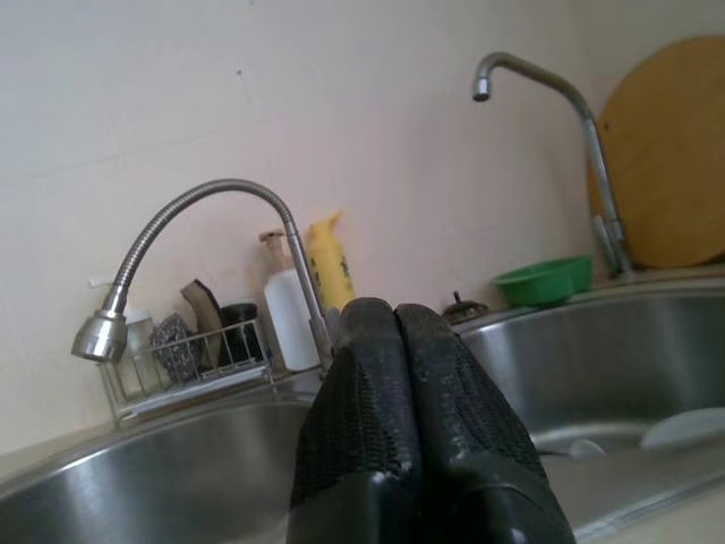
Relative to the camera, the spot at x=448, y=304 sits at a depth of 67 centimeters.
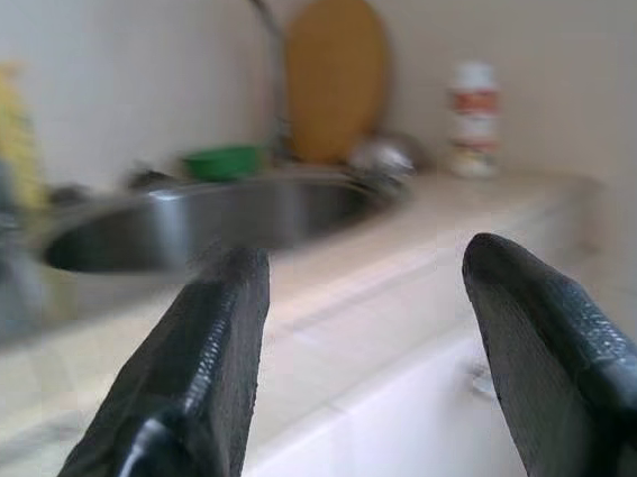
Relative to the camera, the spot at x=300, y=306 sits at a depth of 26 centimeters.
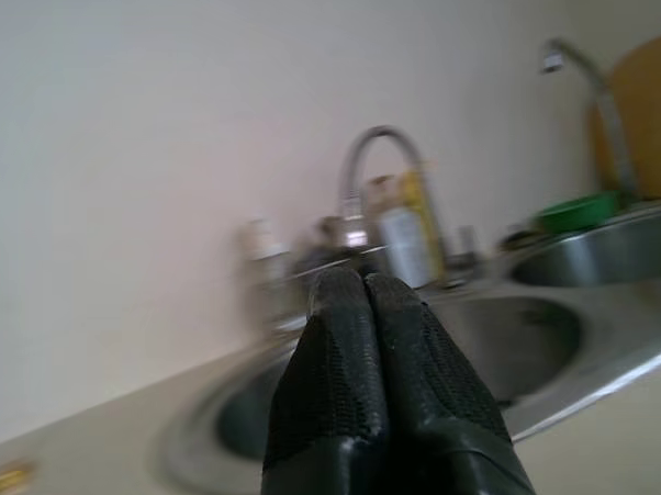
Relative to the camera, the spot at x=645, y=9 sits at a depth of 80 centimeters.
